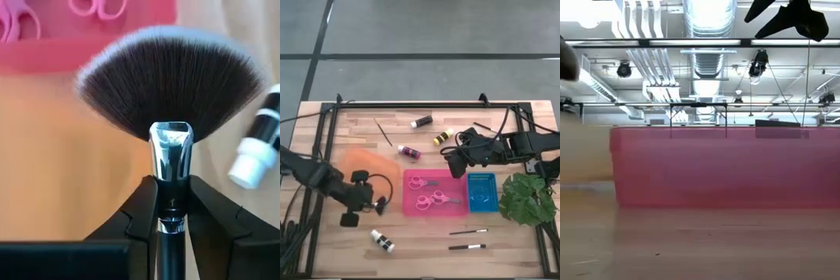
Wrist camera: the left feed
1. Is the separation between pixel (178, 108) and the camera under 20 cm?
Yes.
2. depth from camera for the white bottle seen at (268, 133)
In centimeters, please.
21.0 cm.
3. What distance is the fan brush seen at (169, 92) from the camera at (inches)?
3.7 in.
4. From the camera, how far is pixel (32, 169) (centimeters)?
22.9 cm.
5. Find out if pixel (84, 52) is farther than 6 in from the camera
Yes.
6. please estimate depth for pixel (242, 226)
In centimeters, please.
6.3 cm.
